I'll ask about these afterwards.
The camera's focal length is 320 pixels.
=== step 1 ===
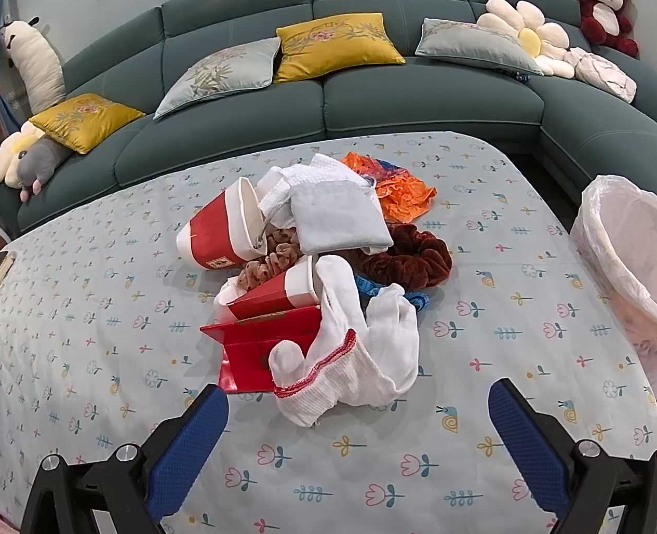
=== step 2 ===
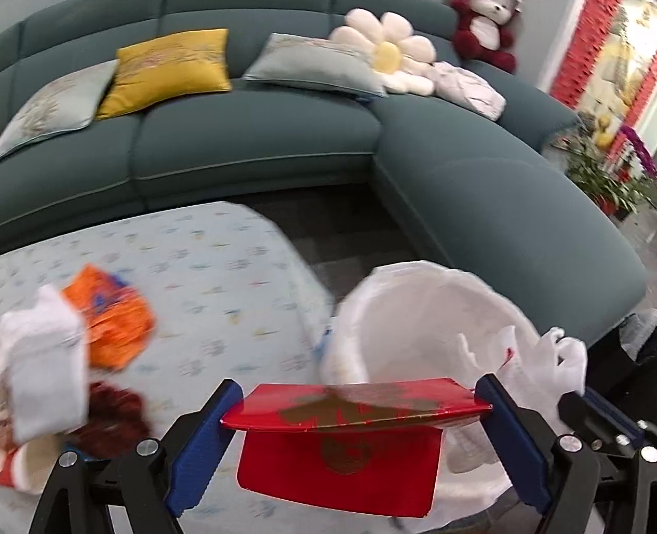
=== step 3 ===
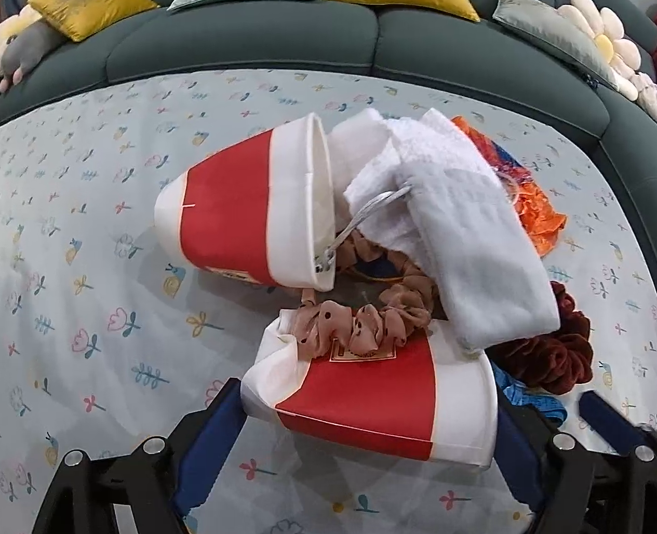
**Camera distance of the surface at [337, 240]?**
It's about 13.9 centimeters away.

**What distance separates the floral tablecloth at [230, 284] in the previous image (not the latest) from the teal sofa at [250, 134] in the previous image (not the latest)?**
Around 56.3 centimeters.

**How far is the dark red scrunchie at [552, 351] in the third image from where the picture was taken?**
Roughly 13.1 centimeters from the viewpoint.

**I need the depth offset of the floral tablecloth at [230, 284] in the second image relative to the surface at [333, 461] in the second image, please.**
The floral tablecloth at [230, 284] in the second image is farther by 21.6 centimeters.

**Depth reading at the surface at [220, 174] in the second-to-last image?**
About 77.8 centimeters from the camera.

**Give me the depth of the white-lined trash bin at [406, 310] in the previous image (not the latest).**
It's about 37.3 centimeters away.

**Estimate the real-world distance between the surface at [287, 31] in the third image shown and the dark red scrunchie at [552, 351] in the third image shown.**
Close to 74.8 centimeters.

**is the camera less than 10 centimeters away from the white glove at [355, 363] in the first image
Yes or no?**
No.

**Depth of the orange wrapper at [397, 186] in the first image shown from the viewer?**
Somewhere near 34.0 centimeters.

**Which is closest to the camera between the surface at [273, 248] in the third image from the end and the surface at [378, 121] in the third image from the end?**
Pretty sure it's the surface at [273, 248] in the third image from the end.

